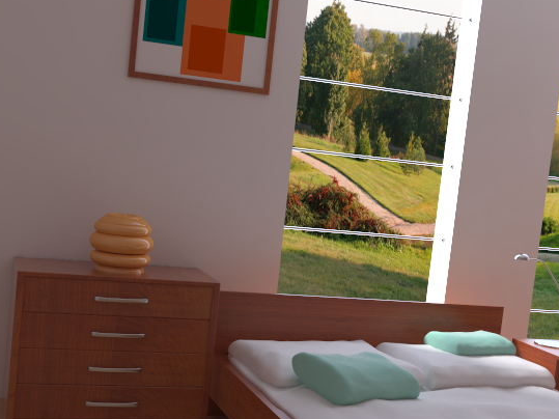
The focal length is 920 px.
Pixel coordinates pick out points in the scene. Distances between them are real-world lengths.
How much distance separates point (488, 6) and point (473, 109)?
1.65 feet

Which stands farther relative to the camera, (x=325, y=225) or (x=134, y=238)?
(x=325, y=225)

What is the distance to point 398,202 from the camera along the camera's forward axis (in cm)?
672

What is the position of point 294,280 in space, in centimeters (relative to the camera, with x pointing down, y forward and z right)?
(51, 659, 10)

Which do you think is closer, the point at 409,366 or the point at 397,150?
the point at 409,366

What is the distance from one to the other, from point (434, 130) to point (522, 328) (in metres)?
2.29

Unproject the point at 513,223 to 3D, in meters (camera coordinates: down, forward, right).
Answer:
(0.07, 4.70, 1.20)

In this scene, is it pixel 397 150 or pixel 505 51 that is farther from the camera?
pixel 397 150

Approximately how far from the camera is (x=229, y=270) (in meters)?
4.25

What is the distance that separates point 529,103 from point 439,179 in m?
2.11

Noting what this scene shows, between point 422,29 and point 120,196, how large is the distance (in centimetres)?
335

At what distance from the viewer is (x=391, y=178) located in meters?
6.70

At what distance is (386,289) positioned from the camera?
675cm

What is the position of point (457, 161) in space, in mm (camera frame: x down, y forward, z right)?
(-240, 4611, 893)

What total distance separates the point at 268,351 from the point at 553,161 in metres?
3.86

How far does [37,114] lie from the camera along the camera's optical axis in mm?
3927

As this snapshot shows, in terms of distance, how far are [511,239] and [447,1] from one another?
256cm

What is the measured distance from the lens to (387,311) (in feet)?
13.9

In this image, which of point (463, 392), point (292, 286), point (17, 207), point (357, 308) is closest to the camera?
point (463, 392)

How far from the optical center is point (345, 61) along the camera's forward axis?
656cm

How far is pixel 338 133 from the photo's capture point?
6585 millimetres

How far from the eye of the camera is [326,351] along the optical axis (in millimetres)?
3792

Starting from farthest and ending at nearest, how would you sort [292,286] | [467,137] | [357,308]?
[292,286] → [467,137] → [357,308]
